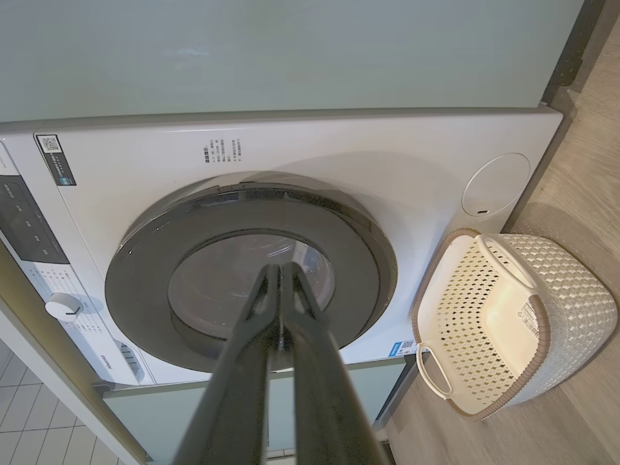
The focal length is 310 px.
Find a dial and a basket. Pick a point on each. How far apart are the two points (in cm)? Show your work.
Dial: pixel (62, 305), depth ≈ 48.2 cm
Basket: pixel (516, 314), depth ≈ 54.2 cm
Offset in the image plane ≈ 75.6 cm
Depth offset = 54.2 - 48.2 = 6.0 cm
Distance = sqrt(offset in the image plane^2 + depth offset^2) = sqrt(75.6^2 + 6.0^2) = 75.8 cm
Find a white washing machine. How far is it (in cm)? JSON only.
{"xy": [143, 208], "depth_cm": 39.9}
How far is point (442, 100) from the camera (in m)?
0.37
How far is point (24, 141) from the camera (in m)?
0.32
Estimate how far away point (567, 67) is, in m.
0.38
